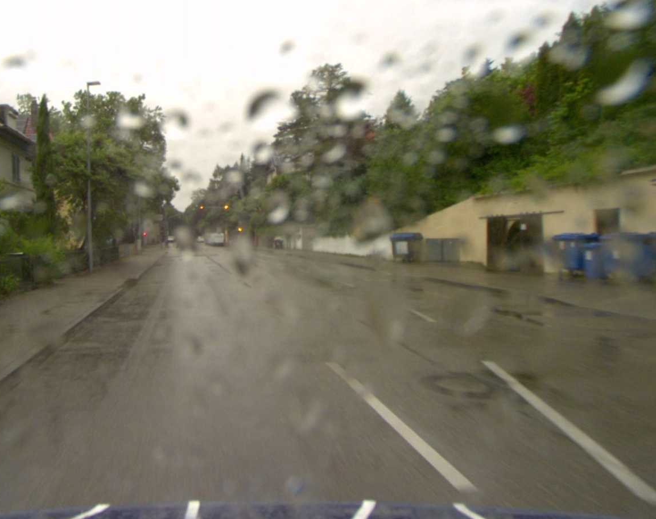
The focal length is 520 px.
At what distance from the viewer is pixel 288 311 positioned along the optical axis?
40.2 feet

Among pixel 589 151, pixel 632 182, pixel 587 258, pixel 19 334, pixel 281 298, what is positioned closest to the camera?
pixel 19 334

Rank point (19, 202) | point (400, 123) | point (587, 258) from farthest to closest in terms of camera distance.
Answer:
point (400, 123) > point (19, 202) > point (587, 258)

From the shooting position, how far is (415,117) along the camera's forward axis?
5972 centimetres

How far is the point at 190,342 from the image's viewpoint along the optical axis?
28.2 ft

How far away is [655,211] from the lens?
1601 centimetres

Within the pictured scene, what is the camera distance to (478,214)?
2635cm

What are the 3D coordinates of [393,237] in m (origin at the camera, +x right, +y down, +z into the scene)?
(2.90, -1.17, 28.59)

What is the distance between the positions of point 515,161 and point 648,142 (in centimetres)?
1067

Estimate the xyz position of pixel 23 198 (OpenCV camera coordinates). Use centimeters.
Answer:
(-1564, -308, 2345)

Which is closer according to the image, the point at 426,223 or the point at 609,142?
the point at 609,142

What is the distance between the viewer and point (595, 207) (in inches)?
721

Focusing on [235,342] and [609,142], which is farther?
[609,142]

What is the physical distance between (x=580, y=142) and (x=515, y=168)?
16.0 ft

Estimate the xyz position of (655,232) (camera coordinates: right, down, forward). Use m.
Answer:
(8.02, -0.75, 16.15)

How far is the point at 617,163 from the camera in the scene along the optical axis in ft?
64.2

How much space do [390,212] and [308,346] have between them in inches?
803

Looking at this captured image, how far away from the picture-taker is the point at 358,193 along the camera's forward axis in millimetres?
33769

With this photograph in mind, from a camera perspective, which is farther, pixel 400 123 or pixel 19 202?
pixel 400 123

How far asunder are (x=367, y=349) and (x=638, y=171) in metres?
11.8

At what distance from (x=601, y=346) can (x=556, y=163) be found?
1649cm

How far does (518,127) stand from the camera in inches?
1013

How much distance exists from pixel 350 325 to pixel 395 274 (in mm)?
14595
